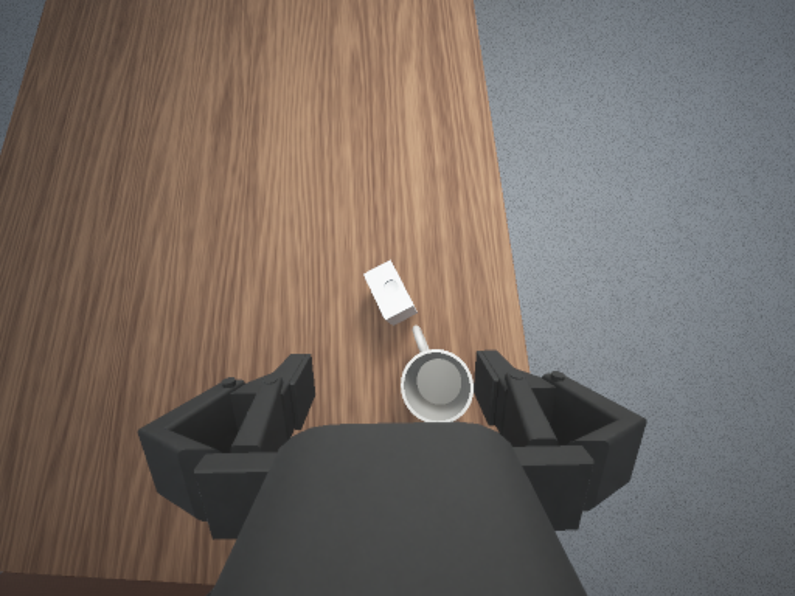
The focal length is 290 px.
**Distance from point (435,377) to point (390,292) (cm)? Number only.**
14

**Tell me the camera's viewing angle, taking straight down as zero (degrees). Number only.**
16

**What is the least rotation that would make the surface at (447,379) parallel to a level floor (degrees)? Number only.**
0

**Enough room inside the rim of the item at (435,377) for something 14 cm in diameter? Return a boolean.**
False

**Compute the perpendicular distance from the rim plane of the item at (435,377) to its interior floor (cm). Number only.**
9

